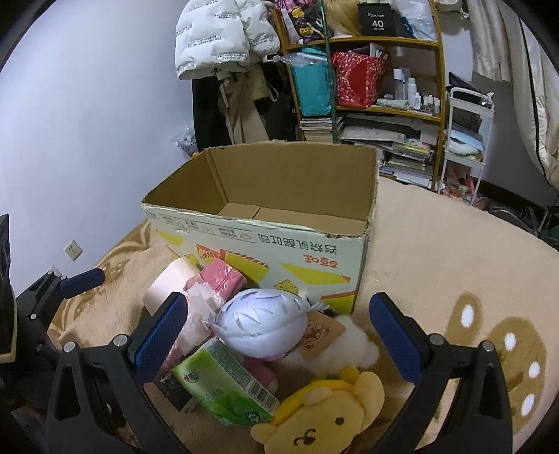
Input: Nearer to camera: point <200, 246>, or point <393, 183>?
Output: point <200, 246>
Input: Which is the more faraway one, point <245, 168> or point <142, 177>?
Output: point <142, 177>
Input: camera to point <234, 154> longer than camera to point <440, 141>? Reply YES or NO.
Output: NO
